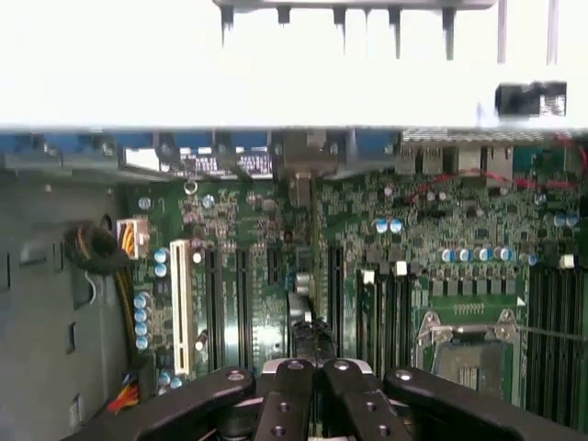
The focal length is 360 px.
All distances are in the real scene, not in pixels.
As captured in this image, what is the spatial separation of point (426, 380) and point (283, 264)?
0.153 m

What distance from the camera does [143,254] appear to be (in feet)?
0.773

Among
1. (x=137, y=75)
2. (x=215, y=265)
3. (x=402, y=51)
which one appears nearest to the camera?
(x=137, y=75)

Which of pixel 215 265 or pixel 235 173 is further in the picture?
pixel 215 265

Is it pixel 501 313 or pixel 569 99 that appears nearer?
pixel 569 99

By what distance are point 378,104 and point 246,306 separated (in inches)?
7.18

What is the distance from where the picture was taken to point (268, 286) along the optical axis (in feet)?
0.800

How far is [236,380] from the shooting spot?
0.097 metres

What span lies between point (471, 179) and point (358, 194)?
0.079m

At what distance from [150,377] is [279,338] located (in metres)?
0.087

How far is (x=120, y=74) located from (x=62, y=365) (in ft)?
0.503

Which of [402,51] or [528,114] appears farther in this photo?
[402,51]

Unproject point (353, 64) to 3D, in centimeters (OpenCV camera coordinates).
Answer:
(1.5, -4.0, 9.0)

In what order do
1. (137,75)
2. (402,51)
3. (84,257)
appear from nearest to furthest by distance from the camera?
(137,75) < (84,257) < (402,51)

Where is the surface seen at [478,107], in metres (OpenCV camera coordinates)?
(0.048, -0.030, 0.093)

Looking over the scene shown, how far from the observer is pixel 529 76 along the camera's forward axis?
0.094 metres

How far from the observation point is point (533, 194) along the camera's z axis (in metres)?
0.250

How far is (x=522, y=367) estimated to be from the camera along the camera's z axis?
10.08 inches

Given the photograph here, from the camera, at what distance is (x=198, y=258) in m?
0.231

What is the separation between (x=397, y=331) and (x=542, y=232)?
0.405 ft

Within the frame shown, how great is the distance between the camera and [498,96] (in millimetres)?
94

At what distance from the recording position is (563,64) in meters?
0.264

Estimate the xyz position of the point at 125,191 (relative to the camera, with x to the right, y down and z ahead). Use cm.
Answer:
(-11.0, -2.2, 23.6)
